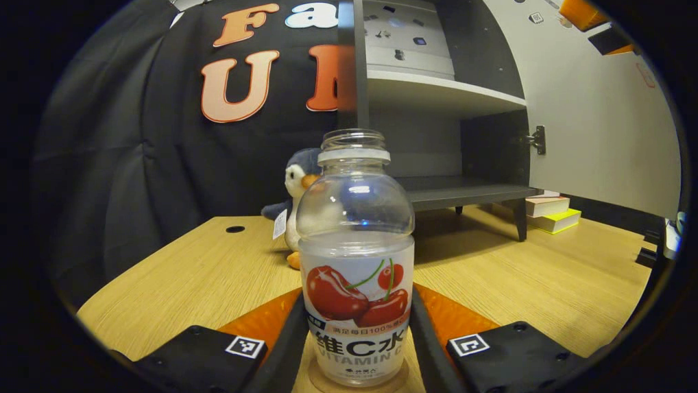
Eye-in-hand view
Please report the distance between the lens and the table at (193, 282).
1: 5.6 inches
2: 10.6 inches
2
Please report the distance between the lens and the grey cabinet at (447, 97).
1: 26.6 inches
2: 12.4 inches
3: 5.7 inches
2
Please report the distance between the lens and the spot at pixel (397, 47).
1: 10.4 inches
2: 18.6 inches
2
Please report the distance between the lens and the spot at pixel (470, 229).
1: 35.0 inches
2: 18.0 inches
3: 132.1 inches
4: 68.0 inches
2
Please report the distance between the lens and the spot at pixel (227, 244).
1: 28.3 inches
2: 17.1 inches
2
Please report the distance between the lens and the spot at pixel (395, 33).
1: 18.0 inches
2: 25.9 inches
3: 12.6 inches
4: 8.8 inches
1
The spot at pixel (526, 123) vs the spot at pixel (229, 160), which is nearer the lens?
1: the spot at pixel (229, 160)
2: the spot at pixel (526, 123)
2
